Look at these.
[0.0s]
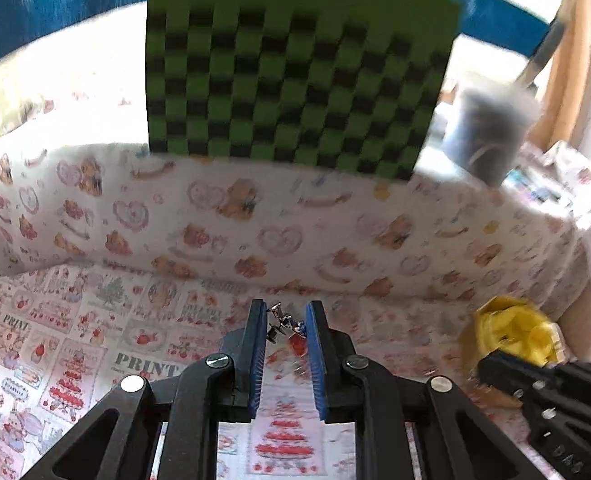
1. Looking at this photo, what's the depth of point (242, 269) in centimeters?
Around 25.2 cm.
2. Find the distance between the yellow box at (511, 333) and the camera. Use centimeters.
I'd estimate 23.4 cm.
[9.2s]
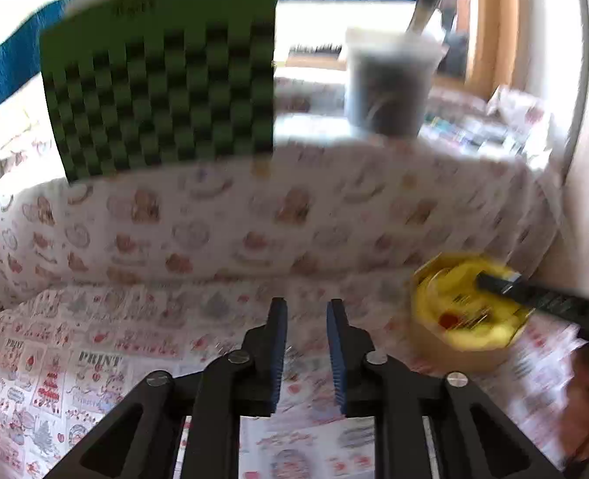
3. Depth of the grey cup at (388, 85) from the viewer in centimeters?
It's roughly 18.9 cm from the lens.
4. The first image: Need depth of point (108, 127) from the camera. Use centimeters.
Close to 18.4 cm.
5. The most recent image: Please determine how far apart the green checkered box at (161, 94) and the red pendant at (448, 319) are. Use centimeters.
Best guess: 28.5 cm.
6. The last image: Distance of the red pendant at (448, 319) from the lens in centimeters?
20.6 cm or so.
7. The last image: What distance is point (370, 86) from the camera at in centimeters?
About 19.6 cm from the camera.
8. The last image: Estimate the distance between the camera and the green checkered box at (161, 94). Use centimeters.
I'd say 13.5 cm.
